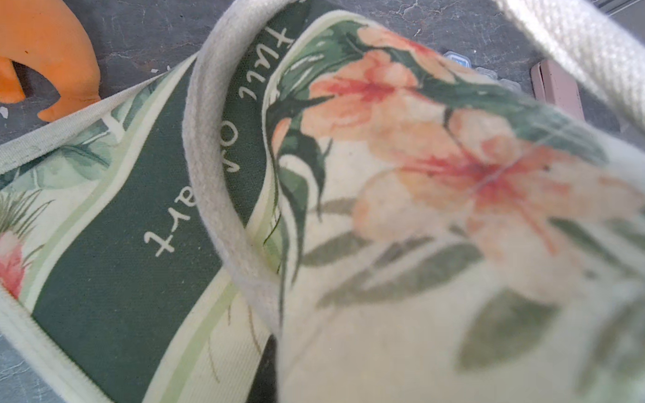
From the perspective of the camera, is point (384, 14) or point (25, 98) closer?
point (25, 98)

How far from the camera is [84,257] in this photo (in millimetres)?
140

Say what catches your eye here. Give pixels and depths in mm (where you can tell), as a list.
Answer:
- orange plush toy [2,22]: 209 mm
- floral panel [410,200]

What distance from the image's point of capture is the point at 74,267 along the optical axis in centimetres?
13.9

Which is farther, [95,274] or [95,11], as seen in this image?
[95,11]

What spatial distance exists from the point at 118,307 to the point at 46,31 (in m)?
0.240

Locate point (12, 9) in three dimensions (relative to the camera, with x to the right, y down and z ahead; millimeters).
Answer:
(-237, -138, 210)

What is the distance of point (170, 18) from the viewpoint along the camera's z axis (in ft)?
1.025

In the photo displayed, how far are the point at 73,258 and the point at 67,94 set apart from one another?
191 millimetres

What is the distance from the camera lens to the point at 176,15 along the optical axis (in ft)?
1.035

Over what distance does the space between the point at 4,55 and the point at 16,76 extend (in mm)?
19

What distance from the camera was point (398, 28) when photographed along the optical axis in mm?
436

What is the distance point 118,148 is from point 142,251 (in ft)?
0.209

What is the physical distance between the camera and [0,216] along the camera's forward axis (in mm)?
163

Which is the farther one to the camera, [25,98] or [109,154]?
[25,98]

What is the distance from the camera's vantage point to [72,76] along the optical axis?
0.247 metres

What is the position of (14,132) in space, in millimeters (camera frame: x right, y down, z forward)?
(-273, -57, 250)

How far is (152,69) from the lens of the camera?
0.987 ft
